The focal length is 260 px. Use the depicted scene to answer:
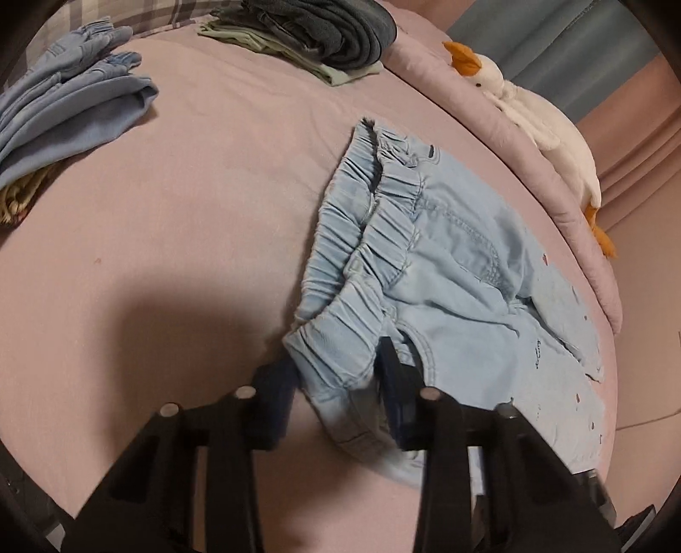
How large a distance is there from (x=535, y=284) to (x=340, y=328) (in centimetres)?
22.8

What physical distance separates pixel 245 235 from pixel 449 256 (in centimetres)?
13.5

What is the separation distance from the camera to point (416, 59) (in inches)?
12.68

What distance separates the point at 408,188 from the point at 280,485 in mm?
194

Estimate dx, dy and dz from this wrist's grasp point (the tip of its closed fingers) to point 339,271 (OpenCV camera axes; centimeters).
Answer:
(0.0, -3.7, 0.5)

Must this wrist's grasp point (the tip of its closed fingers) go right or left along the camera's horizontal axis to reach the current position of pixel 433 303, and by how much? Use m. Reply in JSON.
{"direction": "right", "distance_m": 0.058}

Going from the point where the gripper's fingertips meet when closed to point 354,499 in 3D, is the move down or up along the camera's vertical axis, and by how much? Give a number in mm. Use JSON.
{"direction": "down", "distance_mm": 78}

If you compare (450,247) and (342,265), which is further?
(450,247)

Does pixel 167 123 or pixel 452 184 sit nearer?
pixel 167 123

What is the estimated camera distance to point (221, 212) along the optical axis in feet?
0.419

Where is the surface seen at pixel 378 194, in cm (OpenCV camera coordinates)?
(2.5, -5.4, 16.6)

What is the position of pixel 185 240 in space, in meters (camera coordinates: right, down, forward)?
(-0.077, -0.017, 0.113)

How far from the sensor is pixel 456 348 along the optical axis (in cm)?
14.8

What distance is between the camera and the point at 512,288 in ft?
0.648

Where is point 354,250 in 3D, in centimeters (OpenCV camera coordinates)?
(0.8, -1.3, 14.0)

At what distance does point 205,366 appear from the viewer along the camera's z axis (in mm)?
98

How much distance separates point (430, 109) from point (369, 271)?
36.0cm

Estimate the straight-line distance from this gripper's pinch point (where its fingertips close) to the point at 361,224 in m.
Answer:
0.070

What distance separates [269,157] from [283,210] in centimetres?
4.5

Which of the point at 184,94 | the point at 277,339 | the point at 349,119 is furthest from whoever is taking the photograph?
the point at 349,119

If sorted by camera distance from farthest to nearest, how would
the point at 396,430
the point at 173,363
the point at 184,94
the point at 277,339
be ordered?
the point at 184,94, the point at 277,339, the point at 173,363, the point at 396,430

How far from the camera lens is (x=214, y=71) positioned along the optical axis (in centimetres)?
17.2

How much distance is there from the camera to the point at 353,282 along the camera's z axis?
12.3 cm

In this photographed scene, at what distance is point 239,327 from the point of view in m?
0.111

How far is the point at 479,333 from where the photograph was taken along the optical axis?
162mm

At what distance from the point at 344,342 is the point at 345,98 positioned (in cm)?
25.3

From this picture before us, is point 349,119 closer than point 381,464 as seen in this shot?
No
